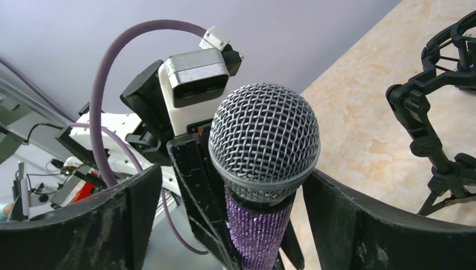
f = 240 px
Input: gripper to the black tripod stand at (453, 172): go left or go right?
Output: right
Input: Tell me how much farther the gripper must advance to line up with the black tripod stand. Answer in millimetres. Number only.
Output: 49
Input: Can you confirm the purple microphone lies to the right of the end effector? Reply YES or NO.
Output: YES
